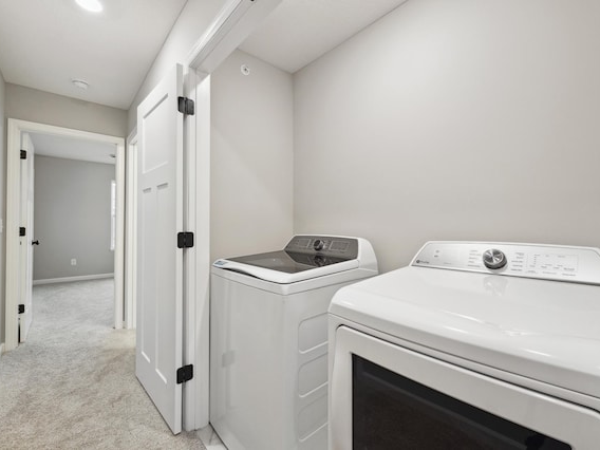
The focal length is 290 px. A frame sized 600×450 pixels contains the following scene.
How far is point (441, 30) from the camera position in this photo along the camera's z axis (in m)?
1.41

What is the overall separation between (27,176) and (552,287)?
13.7 feet

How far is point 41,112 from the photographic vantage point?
282cm

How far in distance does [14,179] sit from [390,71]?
325 cm

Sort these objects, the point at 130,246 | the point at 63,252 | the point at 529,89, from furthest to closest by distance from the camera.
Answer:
1. the point at 63,252
2. the point at 130,246
3. the point at 529,89

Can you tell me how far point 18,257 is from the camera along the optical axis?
8.99 feet

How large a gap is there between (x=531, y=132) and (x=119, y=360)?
10.2ft

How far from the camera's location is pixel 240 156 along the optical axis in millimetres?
1918

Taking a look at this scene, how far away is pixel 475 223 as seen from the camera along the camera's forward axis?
1.30 m

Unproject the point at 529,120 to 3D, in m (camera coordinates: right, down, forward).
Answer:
(0.93, -0.42, 1.15)

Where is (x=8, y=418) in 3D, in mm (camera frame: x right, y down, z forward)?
(-1672, 1115, 1713)

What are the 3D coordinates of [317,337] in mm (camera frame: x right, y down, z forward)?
(80, 503, 1295)

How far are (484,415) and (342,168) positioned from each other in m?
1.54

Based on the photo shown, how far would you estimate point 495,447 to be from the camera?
22.0 inches

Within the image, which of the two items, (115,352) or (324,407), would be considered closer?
(324,407)

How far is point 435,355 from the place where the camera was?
2.05 ft

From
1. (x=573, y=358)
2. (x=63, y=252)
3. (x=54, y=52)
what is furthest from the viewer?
(x=63, y=252)

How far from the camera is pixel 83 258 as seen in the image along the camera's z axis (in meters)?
5.71

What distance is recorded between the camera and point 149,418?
1710mm

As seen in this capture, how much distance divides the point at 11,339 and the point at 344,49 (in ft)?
11.9

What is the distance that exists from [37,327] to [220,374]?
2.83 metres

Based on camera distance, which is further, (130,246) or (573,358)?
(130,246)

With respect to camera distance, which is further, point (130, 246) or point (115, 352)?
point (130, 246)
